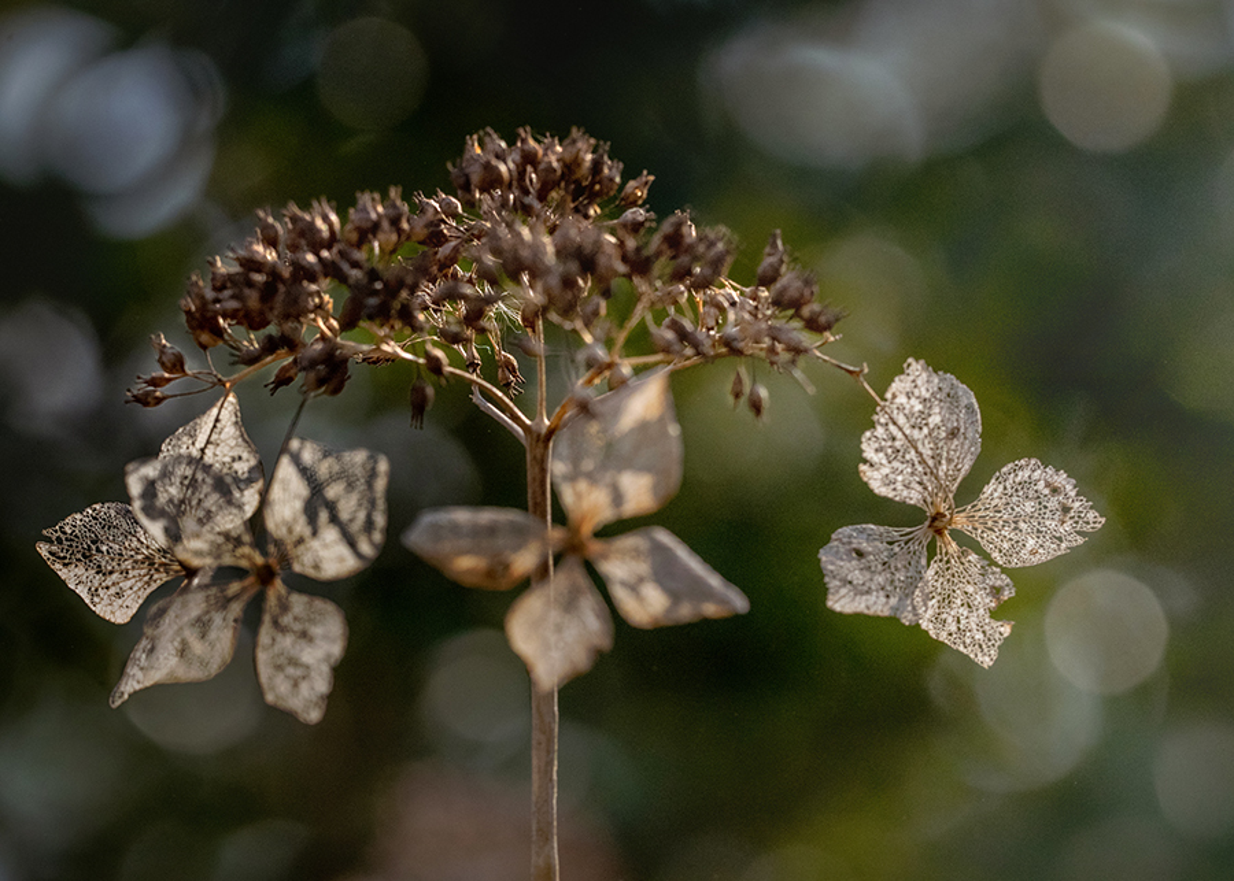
**Question:** The dried sterile floret at column 928, row 482 less wide than 1.4 cm?
**Answer:** no

**Question:** Figure out whether the skeletonized petal at column 620, row 455 or the dried sterile floret at column 928, row 482 is nearer the camera.
**Answer:** Comparing the dried sterile floret at column 928, row 482 and the skeletonized petal at column 620, row 455, the smaller distance from the camera belongs to the skeletonized petal.

**Question:** What's the range from the camera to the four-petaled dried floret at column 220, row 540, in centimeters?
**Answer:** From the lens, the four-petaled dried floret at column 220, row 540 is about 9.0 cm away.

**Question:** Tell me if the four-petaled dried floret at column 220, row 540 would slide into a 6 cm opening without touching the sides.
**Answer:** yes

**Question:** will need to grip the skeletonized petal at column 620, row 455, how wide is it
Measure in centimeters.
**Answer:** The estimated width of the skeletonized petal at column 620, row 455 is 1.1 cm.

